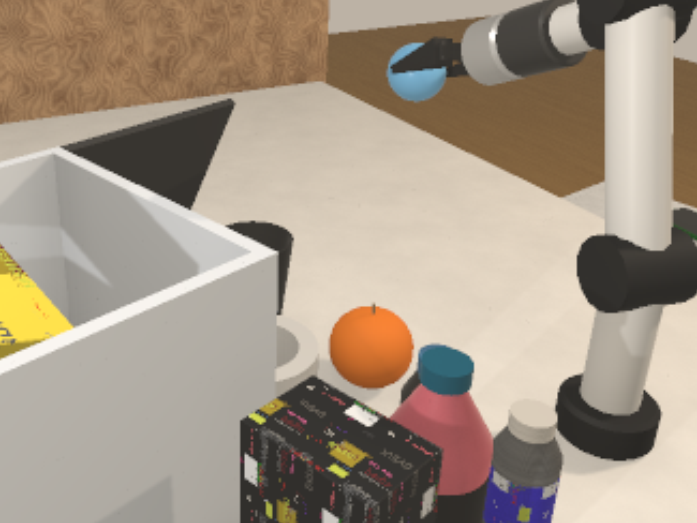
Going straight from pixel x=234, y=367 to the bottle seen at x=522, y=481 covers 8 inches.
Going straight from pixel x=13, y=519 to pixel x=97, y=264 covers 10 inches.
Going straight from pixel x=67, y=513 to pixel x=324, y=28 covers 52 inches.
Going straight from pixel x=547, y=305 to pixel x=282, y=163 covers 19 inches.
